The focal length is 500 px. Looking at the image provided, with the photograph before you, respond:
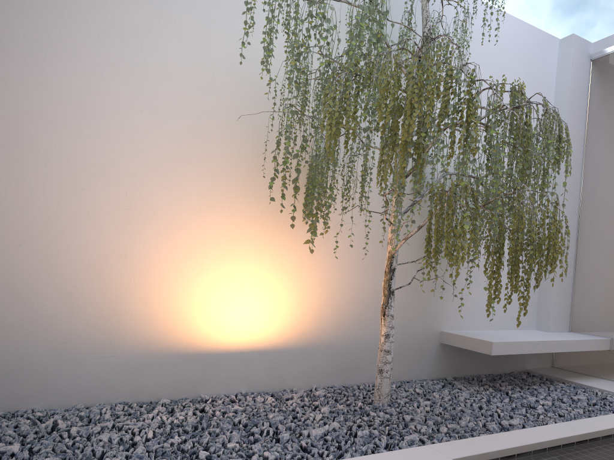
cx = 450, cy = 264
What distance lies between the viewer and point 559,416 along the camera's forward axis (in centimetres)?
341

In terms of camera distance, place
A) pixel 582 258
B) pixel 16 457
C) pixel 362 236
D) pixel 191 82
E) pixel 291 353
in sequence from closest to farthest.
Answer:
pixel 16 457 → pixel 191 82 → pixel 291 353 → pixel 362 236 → pixel 582 258

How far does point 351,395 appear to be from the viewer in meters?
3.60

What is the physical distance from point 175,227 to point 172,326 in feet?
2.04

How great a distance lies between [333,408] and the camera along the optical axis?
320 cm

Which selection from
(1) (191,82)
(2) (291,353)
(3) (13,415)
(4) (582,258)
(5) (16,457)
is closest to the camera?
(5) (16,457)

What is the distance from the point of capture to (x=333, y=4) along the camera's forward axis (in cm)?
372

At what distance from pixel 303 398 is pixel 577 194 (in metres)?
3.22

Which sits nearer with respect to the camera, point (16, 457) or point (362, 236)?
point (16, 457)

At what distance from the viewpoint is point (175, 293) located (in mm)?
3166

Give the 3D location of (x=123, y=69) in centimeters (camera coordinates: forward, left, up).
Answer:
(298, 194, 115)

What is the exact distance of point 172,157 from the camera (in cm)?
314

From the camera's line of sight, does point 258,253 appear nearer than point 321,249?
Yes

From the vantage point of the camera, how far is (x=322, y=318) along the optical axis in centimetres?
374

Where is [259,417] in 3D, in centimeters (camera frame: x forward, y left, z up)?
(289, 107, -88)

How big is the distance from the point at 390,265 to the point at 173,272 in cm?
136

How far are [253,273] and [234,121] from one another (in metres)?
1.02

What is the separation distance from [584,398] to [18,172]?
393 centimetres

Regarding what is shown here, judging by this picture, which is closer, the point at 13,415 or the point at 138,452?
the point at 138,452

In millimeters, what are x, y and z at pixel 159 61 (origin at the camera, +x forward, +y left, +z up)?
(3083, 1792, 1240)

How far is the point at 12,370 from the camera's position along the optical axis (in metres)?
2.72

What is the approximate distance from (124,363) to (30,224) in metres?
0.93

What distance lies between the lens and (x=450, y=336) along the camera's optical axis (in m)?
4.27
